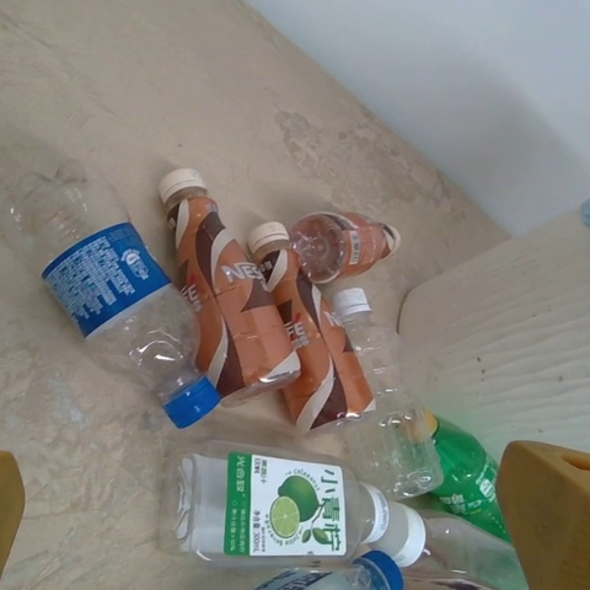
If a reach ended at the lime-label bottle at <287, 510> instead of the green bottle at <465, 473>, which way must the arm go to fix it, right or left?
right
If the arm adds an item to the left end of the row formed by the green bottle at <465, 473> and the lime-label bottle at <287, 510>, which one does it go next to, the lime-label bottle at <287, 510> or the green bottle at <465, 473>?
the lime-label bottle
